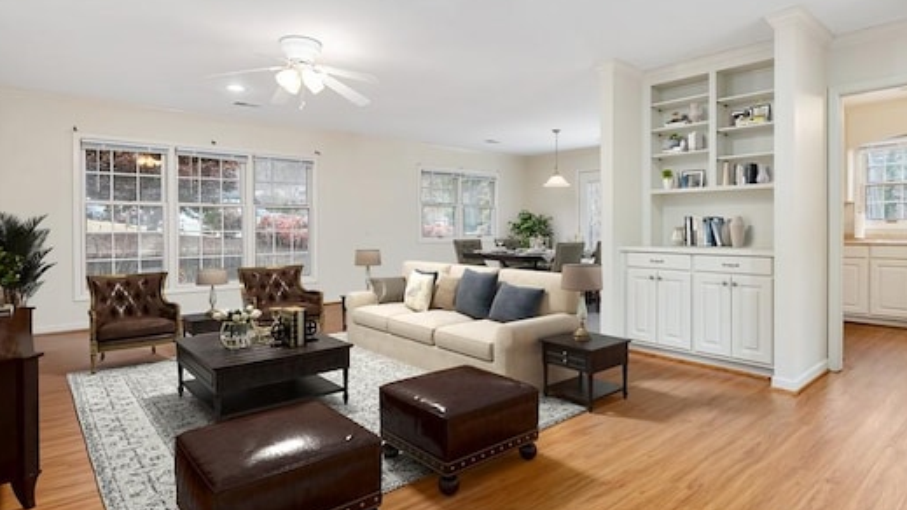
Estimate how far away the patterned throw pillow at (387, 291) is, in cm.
544.5
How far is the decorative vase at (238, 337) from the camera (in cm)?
362.1
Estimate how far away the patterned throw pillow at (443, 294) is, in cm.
500.4
